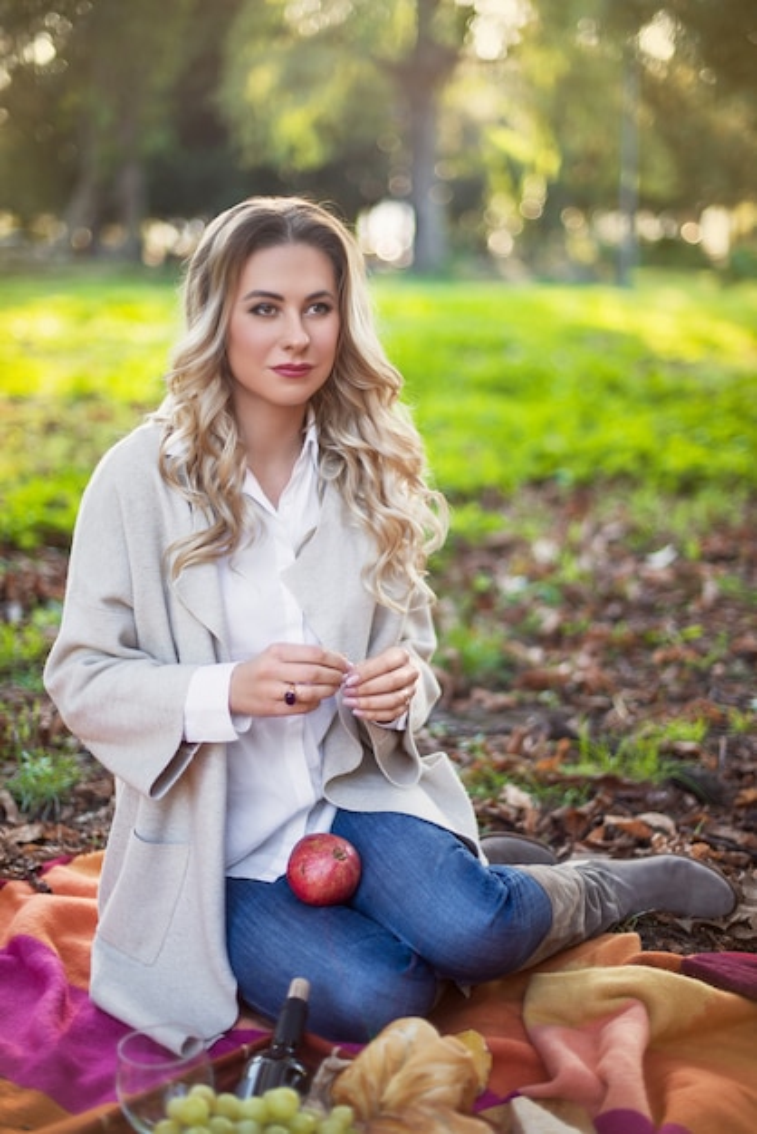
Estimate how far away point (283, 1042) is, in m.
2.24
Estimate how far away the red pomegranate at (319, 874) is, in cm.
272.9
